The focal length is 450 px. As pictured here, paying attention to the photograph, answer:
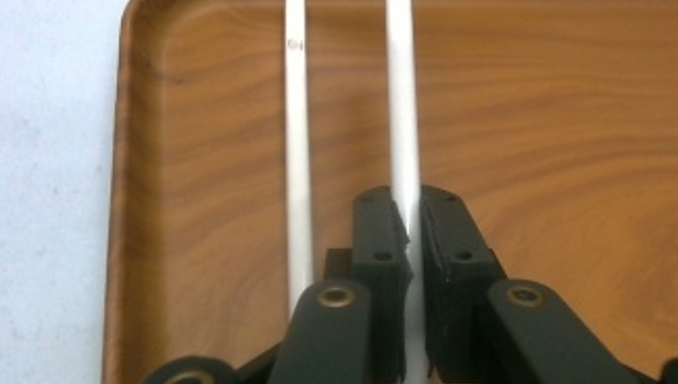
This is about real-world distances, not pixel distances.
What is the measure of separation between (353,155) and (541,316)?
0.079 meters

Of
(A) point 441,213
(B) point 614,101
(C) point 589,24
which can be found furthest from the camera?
(C) point 589,24

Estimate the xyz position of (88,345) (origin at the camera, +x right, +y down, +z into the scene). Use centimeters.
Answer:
(-5.5, 3.4, 10.2)

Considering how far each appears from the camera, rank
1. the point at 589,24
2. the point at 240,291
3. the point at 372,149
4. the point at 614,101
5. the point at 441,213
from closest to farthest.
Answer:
the point at 441,213, the point at 240,291, the point at 372,149, the point at 614,101, the point at 589,24

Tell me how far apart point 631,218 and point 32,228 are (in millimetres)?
167

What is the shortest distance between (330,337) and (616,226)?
0.112m

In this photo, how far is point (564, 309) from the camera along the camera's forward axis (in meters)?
0.065

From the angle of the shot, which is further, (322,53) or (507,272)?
(322,53)

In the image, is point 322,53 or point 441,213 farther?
point 322,53

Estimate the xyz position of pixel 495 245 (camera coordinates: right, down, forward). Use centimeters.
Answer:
(4.4, 1.5, 12.4)

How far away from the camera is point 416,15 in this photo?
0.554 feet

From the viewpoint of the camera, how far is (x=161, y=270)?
0.356 feet

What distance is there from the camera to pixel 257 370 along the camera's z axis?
0.216ft

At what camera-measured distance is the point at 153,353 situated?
98mm

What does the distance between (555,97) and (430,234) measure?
10.3 centimetres

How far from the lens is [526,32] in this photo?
0.568ft

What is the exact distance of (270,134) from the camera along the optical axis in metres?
0.133

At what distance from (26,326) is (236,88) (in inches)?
3.20

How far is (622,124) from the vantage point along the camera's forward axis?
15.5 cm

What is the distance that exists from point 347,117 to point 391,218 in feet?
0.194

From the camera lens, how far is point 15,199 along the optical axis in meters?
0.117

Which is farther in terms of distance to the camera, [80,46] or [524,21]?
[524,21]

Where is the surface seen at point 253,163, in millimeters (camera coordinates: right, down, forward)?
(-24, -8, 127)
